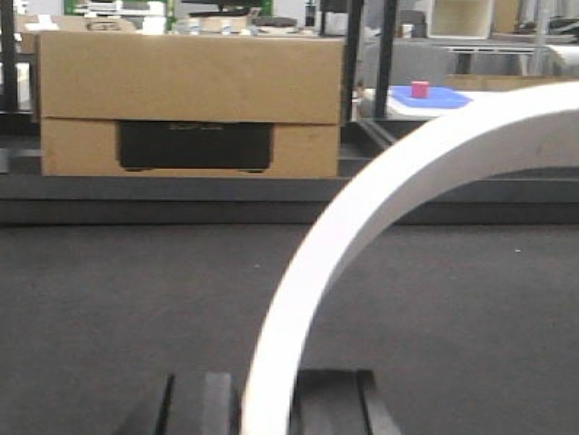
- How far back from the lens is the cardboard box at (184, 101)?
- It's about 111.0 centimeters away.
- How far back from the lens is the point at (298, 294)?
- It's about 11.1 centimeters away.
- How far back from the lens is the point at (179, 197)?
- It's about 112.1 centimeters away.
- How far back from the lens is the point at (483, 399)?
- It's about 67.2 centimeters away.
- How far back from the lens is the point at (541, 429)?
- It's about 62.6 centimeters away.
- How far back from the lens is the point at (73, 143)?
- It's about 110.4 centimeters away.
